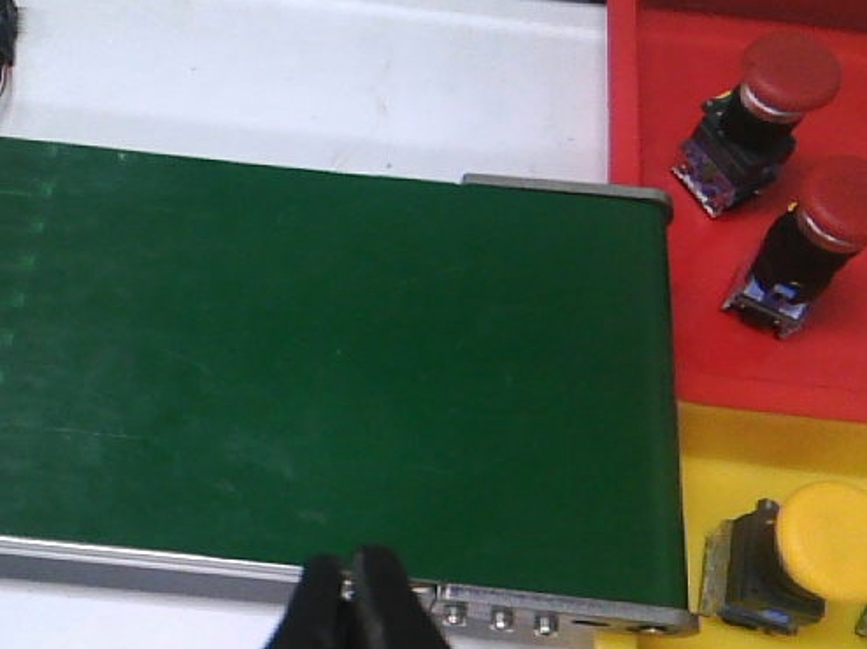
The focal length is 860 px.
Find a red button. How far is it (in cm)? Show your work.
Pixel: (794, 72)
Opposite edges: (743, 71), (839, 71)
Span in pixels = 839 - 743 = 96 px
Physical span: about 3.6 cm
Depth = focal length * physical span / span in pixels = 860 * 3.6 / 96 = 32.2 cm
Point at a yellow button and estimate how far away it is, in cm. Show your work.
Pixel: (839, 544)
Opposite edges: (840, 483), (840, 600)
Span in pixels = 600 - 483 = 117 px
Physical span: about 3.6 cm
Depth = focal length * physical span / span in pixels = 860 * 3.6 / 117 = 26.5 cm
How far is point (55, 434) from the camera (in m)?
0.28
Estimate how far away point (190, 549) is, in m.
0.27
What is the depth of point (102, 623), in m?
0.32
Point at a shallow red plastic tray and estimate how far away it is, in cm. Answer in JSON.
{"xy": [676, 37], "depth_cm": 44.4}
